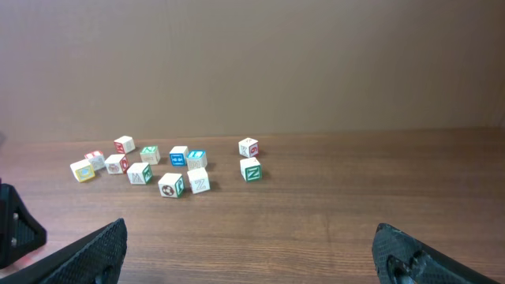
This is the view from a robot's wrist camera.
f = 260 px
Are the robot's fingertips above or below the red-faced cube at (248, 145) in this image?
Below.
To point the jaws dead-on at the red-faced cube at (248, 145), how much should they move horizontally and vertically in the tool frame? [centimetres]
0.7 centimetres to the left, then 15.4 centimetres down.
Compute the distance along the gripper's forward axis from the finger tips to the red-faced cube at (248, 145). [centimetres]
40.0 centimetres.
